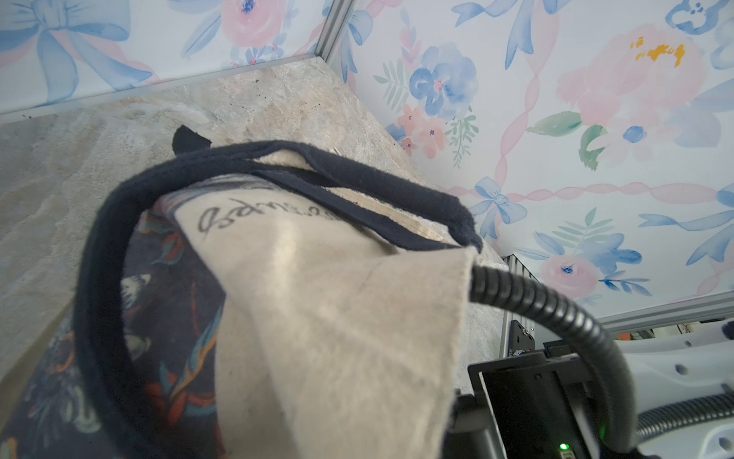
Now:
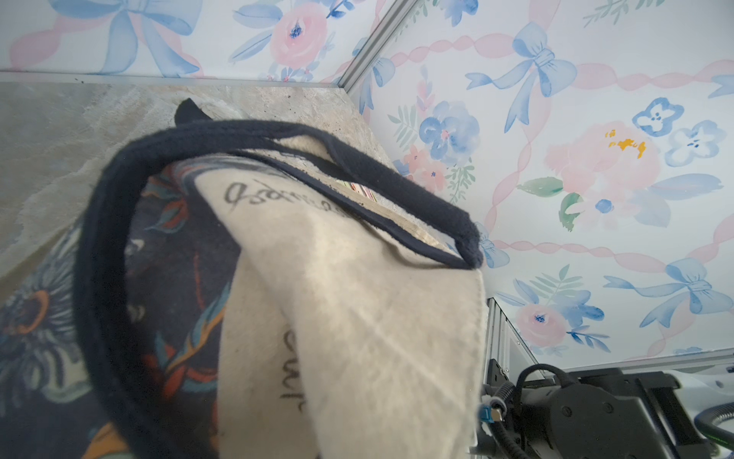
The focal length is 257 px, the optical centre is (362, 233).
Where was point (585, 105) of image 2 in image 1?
[603, 13]
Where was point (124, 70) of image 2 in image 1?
[71, 94]
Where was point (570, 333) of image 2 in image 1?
[603, 281]
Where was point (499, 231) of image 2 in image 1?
[511, 184]
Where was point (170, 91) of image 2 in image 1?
[122, 106]
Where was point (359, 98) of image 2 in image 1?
[340, 63]
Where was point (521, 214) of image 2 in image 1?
[535, 160]
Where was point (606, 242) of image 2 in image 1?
[639, 176]
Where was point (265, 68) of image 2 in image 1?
[226, 55]
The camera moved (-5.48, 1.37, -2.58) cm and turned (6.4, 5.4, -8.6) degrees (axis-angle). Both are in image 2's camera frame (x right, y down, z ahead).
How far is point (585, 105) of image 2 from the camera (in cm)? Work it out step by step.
Match in image 1: (603, 13)
Lens distortion: small, but non-square pixels can throw off triangulation
Estimated depth ≈ 51.6 cm
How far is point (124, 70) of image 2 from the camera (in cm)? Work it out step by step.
Match in image 1: (71, 94)
Lens distortion: small, but non-square pixels can throw off triangulation
Estimated depth ≈ 31.3 cm
